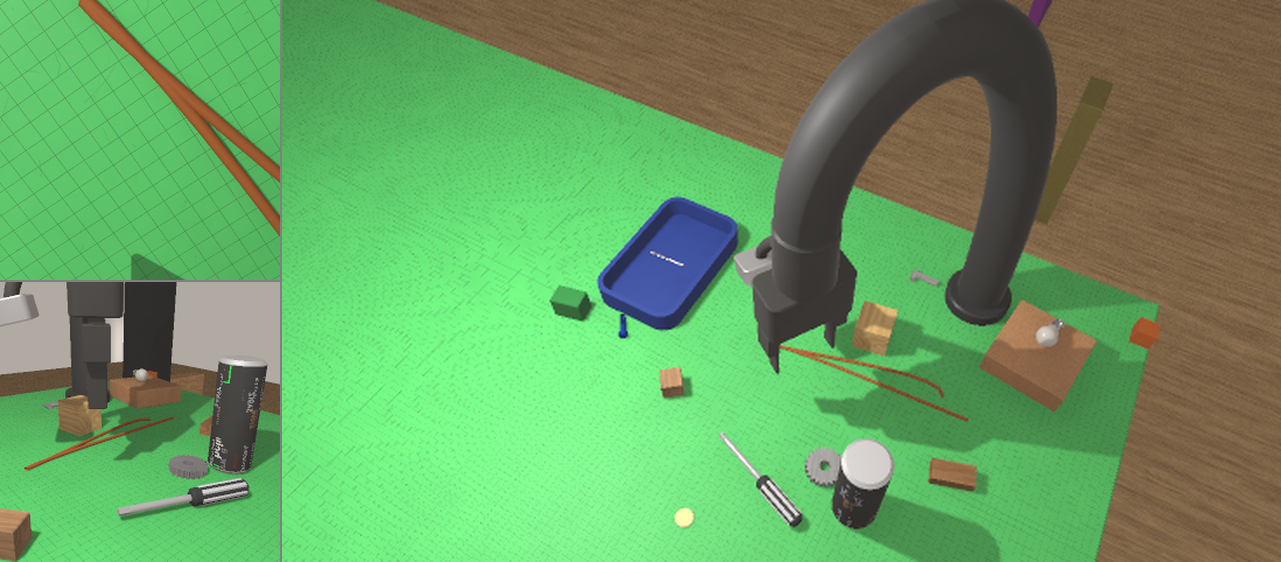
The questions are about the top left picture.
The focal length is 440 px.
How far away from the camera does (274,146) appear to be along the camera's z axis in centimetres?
18.0

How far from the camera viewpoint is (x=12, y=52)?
6.13 inches

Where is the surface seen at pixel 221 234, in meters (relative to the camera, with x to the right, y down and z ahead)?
(0.033, 0.039, 0.188)

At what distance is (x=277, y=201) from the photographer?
187 millimetres

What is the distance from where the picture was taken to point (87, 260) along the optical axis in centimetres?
18.3

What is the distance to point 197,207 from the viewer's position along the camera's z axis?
18.3 centimetres

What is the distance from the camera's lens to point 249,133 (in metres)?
0.177

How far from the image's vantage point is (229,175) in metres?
0.181

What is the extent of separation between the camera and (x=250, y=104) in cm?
17.4

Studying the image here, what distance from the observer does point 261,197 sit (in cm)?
18.1
